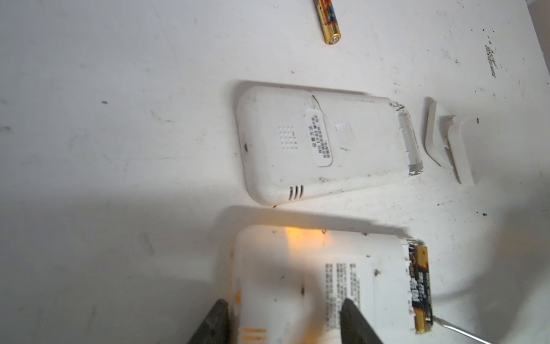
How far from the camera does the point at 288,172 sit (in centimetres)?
10.8

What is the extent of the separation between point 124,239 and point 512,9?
0.666m

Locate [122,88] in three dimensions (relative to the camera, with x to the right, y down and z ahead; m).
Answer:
(-0.061, -0.031, 0.097)

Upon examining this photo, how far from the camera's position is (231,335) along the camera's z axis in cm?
8.9

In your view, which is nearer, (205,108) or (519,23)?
(205,108)

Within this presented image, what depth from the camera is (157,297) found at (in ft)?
0.294

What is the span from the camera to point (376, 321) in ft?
0.366

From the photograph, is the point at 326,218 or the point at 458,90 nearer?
the point at 326,218

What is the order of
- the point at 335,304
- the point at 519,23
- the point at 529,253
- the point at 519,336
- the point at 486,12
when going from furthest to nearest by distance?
the point at 519,23, the point at 486,12, the point at 529,253, the point at 519,336, the point at 335,304

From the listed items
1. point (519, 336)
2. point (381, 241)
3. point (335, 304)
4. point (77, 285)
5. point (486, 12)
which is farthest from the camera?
point (486, 12)

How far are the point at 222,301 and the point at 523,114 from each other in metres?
0.469

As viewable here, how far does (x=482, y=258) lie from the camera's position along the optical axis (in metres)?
0.196

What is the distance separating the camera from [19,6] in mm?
89

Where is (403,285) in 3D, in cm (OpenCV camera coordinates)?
(7.0, 5.8, 12.4)

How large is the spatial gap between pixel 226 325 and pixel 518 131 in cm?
42.2

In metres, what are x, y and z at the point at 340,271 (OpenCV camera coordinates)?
(0.030, 0.043, 0.107)

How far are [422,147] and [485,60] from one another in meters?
0.228

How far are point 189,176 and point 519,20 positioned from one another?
0.651 meters

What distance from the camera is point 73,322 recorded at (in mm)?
78

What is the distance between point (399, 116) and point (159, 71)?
14.3cm

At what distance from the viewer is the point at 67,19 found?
9.4 centimetres

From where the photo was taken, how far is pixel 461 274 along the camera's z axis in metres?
0.177

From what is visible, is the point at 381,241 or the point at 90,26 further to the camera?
the point at 381,241
